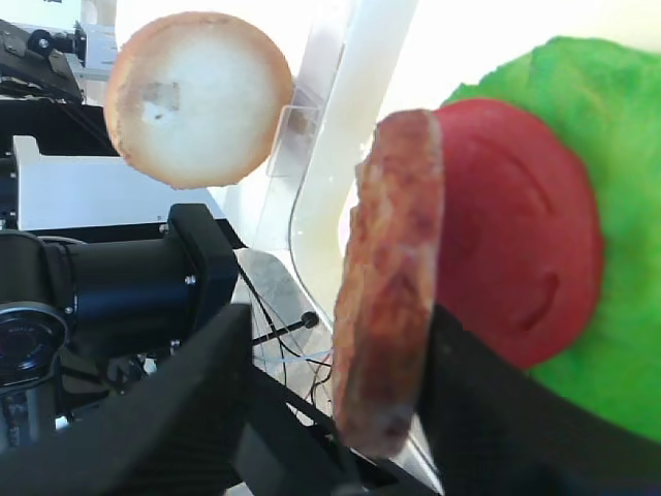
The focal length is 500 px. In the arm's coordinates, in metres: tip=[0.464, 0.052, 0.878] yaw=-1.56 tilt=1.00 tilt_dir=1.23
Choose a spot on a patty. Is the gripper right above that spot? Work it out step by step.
Patty: at (386, 279)
Going straight down, the gripper lands at: (480, 307)
Offset right in the picture ≈ 0.020 m, after correcting for the viewing angle (in raw pixels, the point is left of the landing spot)
Offset up in the picture ≈ 0.018 m
Picture right, in the arm's axes = (cos(yaw), sin(yaw)) = (cos(-1.56), sin(-1.56)) = (0.011, -1.000)
Picture up, in the arm's axes = (-sin(yaw), cos(yaw)) = (1.000, 0.011)
Move = offset right * picture right + offset up * picture up = 0.020 * (0.011, -1.000) + 0.018 * (1.000, 0.011) = (0.018, -0.020) m
Goal = tip + move = (0.464, 0.052) + (0.018, -0.020) = (0.482, 0.032) m
Length of the move = sqrt(0.018^2 + (-0.020)^2) = 0.027 m
Lined up (within 0.02 m)? 0.027 >= 0.02, so no
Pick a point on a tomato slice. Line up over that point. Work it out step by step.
Tomato slice: at (517, 231)
Going straight down, the gripper lands at: (480, 307)
Offset right in the picture ≈ 0.012 m
Offset up in the picture ≈ 0.025 m
Picture right, in the arm's axes = (cos(yaw), sin(yaw)) = (cos(-1.56), sin(-1.56)) = (0.011, -1.000)
Picture up, in the arm's axes = (-sin(yaw), cos(yaw)) = (1.000, 0.011)
Move = offset right * picture right + offset up * picture up = 0.012 * (0.011, -1.000) + 0.025 * (1.000, 0.011) = (0.025, -0.012) m
Goal = tip + move = (0.464, 0.052) + (0.025, -0.012) = (0.489, 0.040) m
Length of the move = sqrt(0.025^2 + (-0.012)^2) = 0.028 m
Lined up before moving (within 0.02 m)? 0.028 >= 0.02, so no
